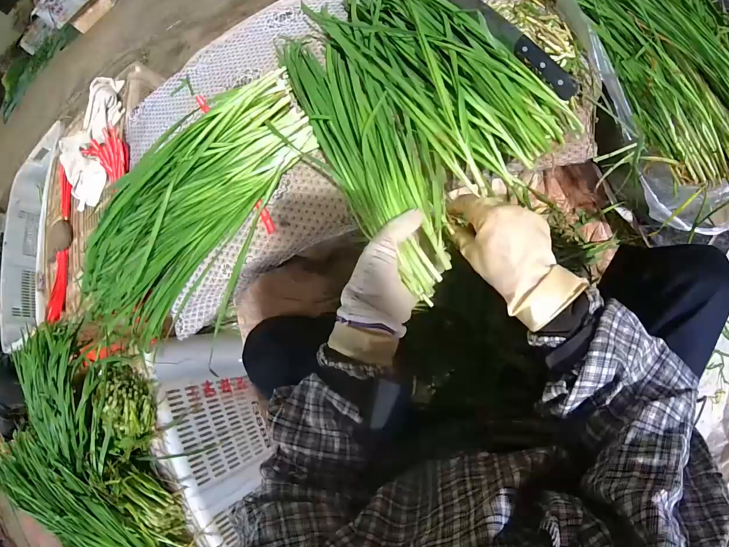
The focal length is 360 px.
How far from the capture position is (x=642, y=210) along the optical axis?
1.964 feet

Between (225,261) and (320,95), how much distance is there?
0.251 meters

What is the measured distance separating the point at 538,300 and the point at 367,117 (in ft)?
0.948

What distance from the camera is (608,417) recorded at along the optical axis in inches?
9.00

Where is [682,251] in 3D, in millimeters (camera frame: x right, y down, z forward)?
(355, -31, 285)

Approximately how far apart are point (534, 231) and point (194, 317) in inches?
18.52

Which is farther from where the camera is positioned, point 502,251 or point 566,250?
point 566,250

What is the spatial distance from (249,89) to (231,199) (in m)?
0.154

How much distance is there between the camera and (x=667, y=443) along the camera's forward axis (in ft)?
0.527

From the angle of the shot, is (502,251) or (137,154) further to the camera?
(137,154)

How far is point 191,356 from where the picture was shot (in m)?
0.592

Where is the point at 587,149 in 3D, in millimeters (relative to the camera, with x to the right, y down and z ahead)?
(296, -174, 395)

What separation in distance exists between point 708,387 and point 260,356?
3.311 feet

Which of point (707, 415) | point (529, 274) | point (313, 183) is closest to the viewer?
point (529, 274)

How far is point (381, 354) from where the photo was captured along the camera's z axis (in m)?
0.346

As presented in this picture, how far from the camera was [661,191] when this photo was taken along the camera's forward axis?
428 millimetres

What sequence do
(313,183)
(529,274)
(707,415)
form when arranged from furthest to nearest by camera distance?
(707,415) > (313,183) > (529,274)

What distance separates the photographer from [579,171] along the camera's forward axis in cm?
62.3

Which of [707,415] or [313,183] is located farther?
[707,415]

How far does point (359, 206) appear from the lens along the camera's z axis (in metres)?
0.395

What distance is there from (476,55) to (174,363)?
657 millimetres

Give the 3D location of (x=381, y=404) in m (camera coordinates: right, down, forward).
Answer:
(0.015, 0.123, 0.321)

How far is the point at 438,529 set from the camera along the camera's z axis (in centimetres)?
20.3
